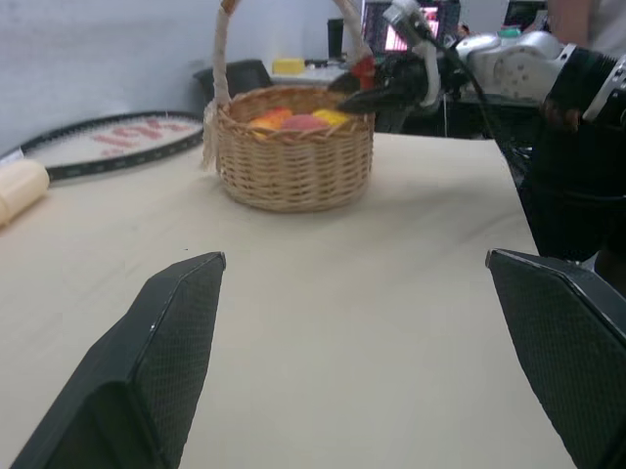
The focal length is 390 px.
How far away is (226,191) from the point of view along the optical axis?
19.53 inches

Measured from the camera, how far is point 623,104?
34.7cm

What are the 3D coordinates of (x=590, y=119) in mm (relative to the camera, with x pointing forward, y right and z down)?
(370, 270, -114)

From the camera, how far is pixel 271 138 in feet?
1.256

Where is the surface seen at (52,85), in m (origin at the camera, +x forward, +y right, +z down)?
(0.663, -0.454, -0.264)

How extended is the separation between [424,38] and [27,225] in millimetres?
468

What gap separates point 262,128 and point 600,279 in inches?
13.68

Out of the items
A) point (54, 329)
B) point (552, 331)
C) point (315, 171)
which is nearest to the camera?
point (552, 331)

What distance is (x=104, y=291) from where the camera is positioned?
13.20 inches

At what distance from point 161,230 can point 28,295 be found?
133 millimetres

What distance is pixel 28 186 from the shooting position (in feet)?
1.461

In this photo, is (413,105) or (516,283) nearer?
(516,283)

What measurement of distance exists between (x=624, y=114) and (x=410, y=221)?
21.7 centimetres

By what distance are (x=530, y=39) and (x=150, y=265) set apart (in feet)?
1.393

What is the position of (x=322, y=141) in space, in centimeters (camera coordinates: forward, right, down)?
(38.5, 0.9, -9.5)

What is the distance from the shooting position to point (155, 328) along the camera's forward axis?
2.52 inches

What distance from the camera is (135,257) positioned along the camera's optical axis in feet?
1.237

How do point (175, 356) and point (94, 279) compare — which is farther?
point (94, 279)

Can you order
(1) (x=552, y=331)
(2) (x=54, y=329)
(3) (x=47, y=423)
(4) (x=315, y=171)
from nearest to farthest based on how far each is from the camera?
(3) (x=47, y=423) → (1) (x=552, y=331) → (2) (x=54, y=329) → (4) (x=315, y=171)

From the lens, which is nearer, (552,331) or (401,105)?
(552,331)

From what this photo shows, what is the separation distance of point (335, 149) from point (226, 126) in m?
0.117

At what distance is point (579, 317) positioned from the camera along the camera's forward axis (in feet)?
0.223

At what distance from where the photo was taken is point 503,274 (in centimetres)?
9.5
